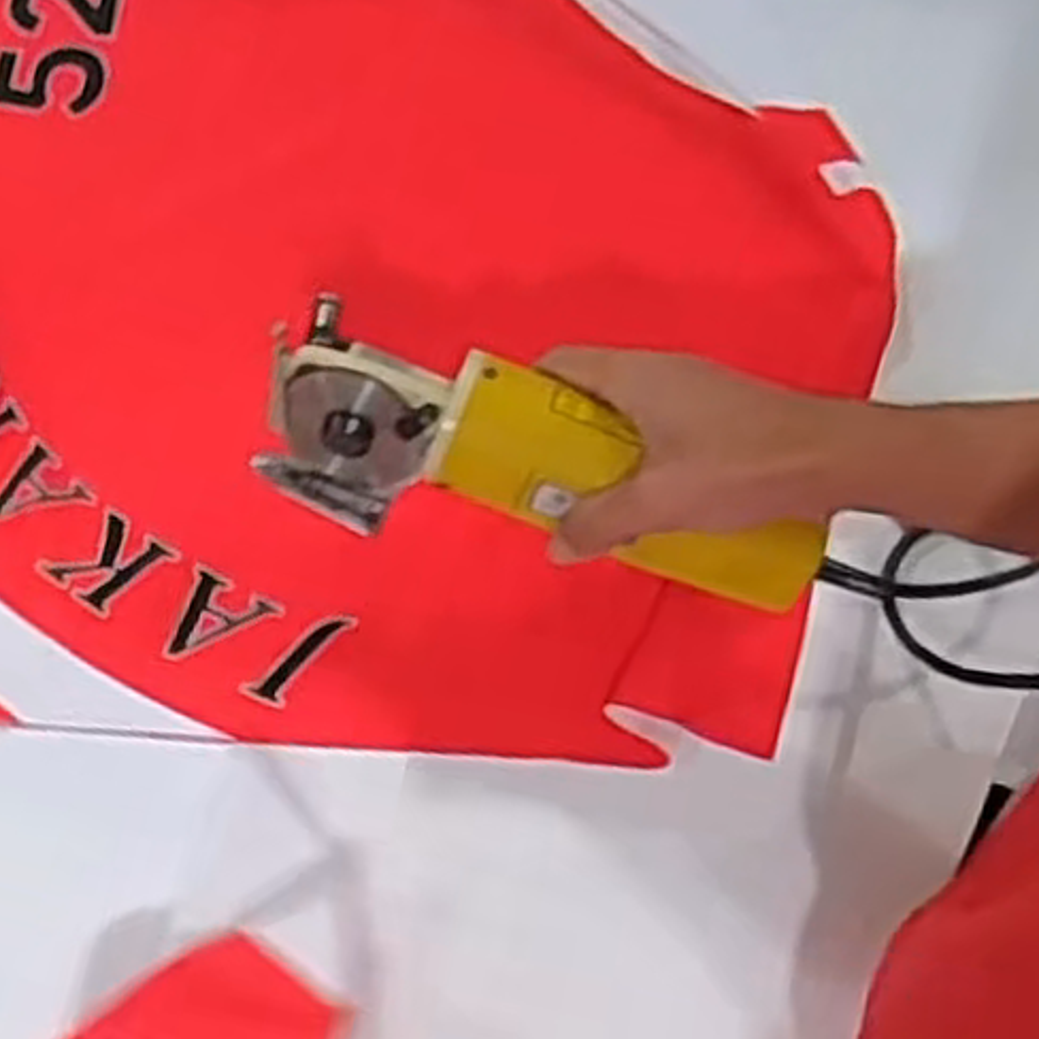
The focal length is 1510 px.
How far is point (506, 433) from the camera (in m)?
0.615
